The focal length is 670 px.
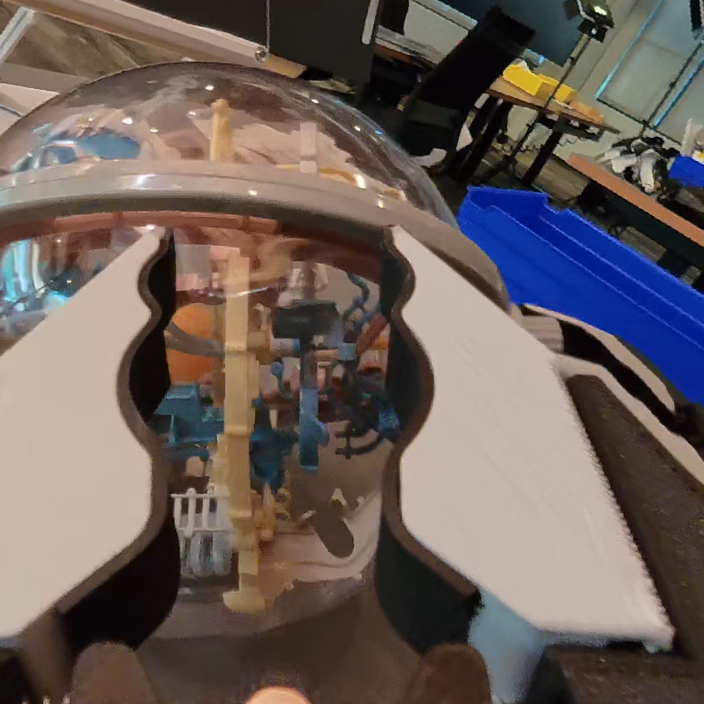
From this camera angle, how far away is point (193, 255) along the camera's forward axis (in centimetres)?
14.8

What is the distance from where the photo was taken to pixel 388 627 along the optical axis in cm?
32.3

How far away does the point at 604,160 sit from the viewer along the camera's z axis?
194.4 cm

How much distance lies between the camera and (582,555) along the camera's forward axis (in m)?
0.074

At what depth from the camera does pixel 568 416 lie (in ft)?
0.299

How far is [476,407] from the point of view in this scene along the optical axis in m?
0.091

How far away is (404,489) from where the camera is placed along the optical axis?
0.259ft

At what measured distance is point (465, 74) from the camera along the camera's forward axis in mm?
2446

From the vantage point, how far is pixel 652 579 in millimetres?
73
